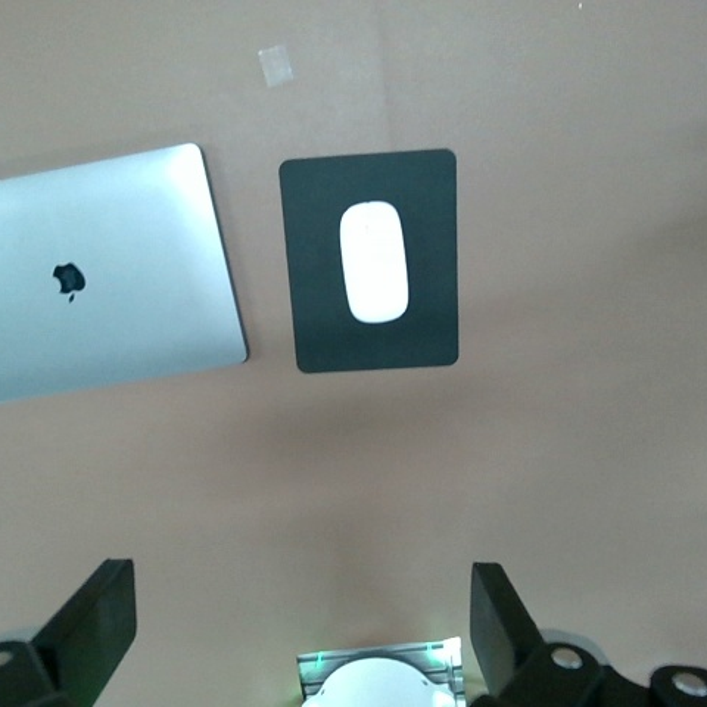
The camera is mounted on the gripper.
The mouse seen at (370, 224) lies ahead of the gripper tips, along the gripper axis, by 0.392 m.
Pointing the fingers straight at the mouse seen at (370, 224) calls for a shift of 0.038 m right and 0.157 m up.
